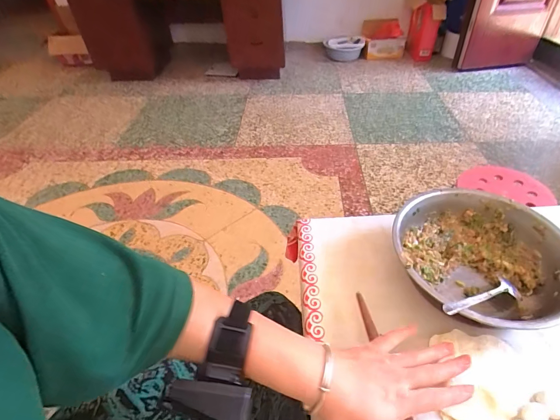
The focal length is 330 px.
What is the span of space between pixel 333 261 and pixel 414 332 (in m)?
0.173

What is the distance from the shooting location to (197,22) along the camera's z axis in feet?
8.343

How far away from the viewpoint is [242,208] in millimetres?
1512

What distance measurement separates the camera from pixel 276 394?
1.653ft

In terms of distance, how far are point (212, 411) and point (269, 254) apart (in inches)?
40.79

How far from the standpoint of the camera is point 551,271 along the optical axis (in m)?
0.434

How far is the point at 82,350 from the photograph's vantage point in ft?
0.818

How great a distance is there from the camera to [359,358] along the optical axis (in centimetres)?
34.2

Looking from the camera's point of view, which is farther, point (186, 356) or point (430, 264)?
point (430, 264)

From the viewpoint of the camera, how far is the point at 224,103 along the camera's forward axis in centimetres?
233.4

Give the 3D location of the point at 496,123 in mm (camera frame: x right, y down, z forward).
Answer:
(1394, -560, 2005)

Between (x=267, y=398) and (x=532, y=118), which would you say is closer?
(x=267, y=398)

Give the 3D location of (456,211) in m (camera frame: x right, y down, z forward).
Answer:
(0.304, 0.002, 0.541)

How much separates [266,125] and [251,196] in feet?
2.037

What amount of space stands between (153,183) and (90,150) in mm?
536

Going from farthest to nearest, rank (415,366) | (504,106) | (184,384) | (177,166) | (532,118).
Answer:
(504,106) → (532,118) → (177,166) → (415,366) → (184,384)

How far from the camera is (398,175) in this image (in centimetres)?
165.6

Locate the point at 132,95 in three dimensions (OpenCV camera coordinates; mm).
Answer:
(-1037, -810, 2453)

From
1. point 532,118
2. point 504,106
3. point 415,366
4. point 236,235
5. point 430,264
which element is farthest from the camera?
point 504,106

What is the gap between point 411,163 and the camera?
173.9 centimetres

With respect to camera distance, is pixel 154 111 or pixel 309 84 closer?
pixel 154 111

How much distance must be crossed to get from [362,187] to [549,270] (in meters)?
1.178

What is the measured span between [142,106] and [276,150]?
40.95 inches
